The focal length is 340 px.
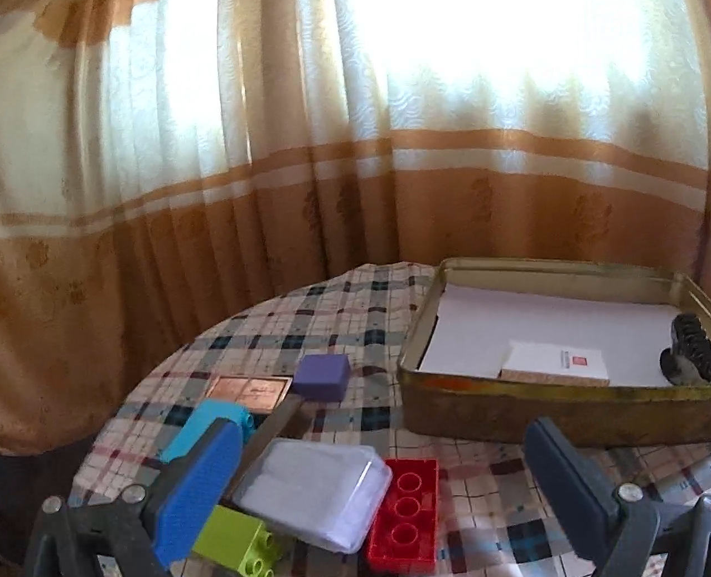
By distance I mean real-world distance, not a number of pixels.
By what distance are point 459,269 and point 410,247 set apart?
0.213 m

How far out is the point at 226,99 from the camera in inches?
23.38

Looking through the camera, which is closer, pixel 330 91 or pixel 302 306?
pixel 302 306

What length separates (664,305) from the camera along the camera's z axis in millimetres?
267

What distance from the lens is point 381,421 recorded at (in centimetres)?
23.0

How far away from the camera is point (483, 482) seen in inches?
6.57

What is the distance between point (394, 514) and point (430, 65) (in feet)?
1.900

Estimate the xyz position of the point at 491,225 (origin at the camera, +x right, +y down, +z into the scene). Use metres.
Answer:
(0.213, -0.104, 0.508)

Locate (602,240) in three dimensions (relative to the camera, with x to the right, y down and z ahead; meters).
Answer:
(0.364, -0.083, 0.409)

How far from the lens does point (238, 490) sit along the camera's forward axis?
160 millimetres

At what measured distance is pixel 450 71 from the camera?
1.539ft

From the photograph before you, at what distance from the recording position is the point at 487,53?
0.385 meters

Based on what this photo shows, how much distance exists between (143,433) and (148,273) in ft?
3.125

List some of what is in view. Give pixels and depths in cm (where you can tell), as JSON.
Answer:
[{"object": "copper plate", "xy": [249, 389], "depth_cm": 25.6}, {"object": "small white box", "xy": [556, 369], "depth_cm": 19.5}, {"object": "lime brick", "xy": [241, 553], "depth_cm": 11.7}, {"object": "black comb attachment", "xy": [692, 352]}, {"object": "cyan brick", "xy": [201, 419]}, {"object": "red brick", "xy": [405, 517], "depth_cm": 13.9}]

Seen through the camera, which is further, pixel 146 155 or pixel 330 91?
pixel 146 155

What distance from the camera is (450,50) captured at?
447mm

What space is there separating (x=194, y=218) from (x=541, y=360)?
0.849 meters

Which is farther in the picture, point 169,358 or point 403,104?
point 403,104
